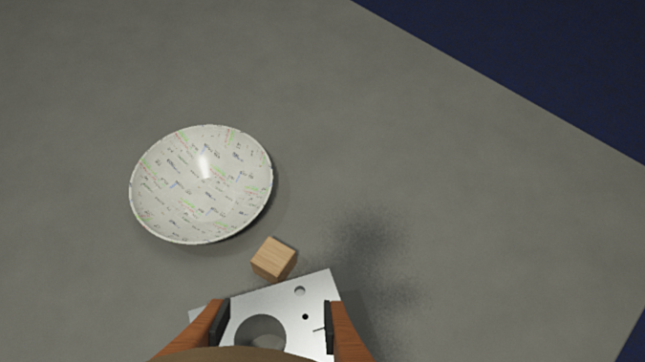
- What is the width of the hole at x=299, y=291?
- ~1 cm.
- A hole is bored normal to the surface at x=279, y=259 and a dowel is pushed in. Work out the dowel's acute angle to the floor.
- ~90°.
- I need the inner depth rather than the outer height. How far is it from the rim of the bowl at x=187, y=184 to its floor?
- ~4 cm.
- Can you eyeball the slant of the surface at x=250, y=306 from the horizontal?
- ~0°.
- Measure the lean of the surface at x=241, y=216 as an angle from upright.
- ~53°.
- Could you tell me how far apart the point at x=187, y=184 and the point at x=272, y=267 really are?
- ~17 cm.
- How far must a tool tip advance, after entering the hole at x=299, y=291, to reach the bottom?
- ~1 cm.
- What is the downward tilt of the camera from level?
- ~57°.
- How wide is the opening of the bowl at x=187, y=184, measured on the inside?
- ~15 cm.
